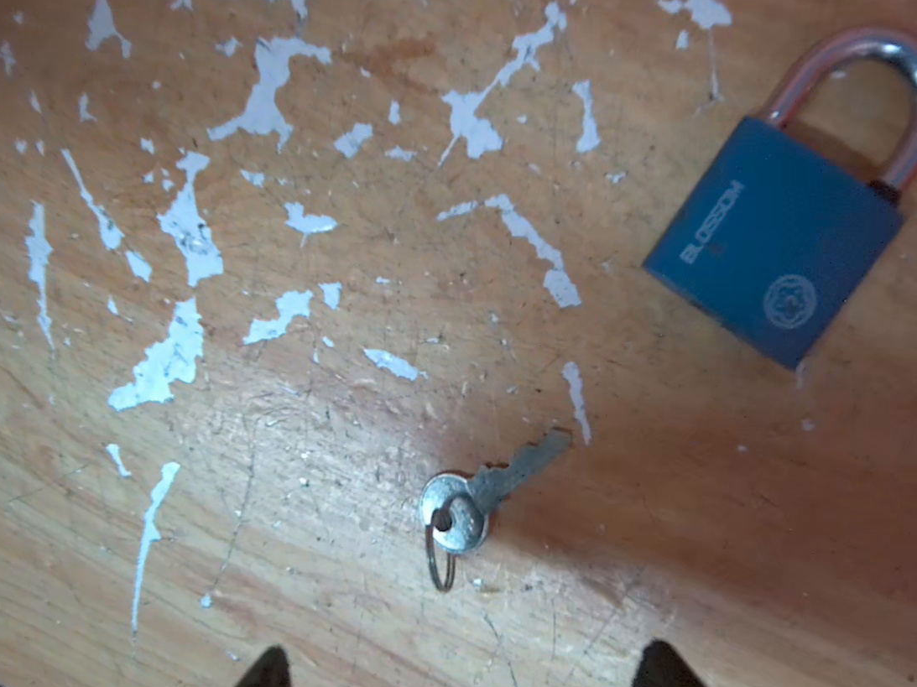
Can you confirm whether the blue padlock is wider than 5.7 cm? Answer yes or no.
No
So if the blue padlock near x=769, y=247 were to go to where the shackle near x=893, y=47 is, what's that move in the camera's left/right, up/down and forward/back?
Right 2.4 cm, up 3.7 cm and back 0.1 cm
